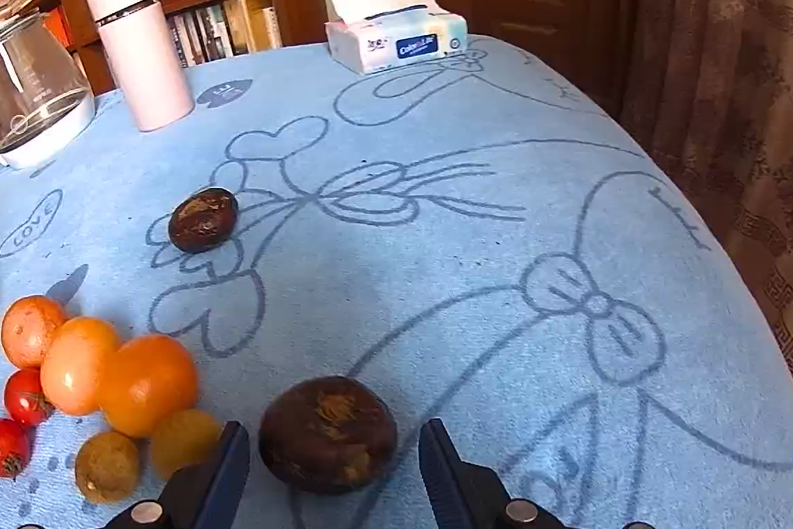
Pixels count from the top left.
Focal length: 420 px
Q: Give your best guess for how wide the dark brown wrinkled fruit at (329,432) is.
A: Probably around 40 mm.
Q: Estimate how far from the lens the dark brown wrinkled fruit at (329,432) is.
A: Around 111 mm.
